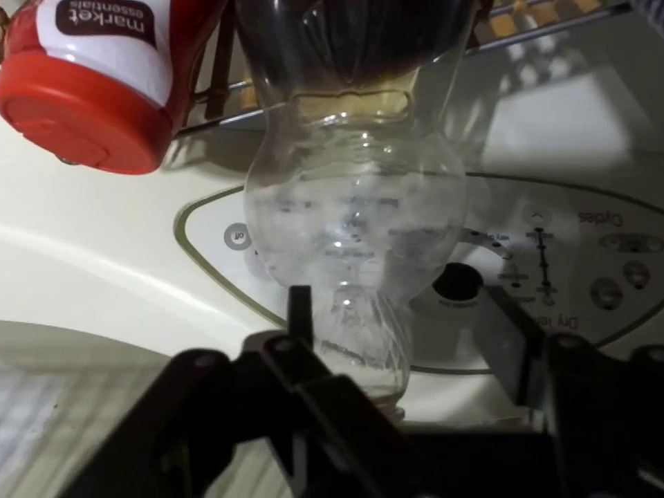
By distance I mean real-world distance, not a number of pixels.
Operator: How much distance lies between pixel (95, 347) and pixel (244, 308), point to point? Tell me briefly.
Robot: Somewhere around 15.4 inches.
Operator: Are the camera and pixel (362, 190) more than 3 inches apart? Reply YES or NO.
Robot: YES
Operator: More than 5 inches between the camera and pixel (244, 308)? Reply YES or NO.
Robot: YES
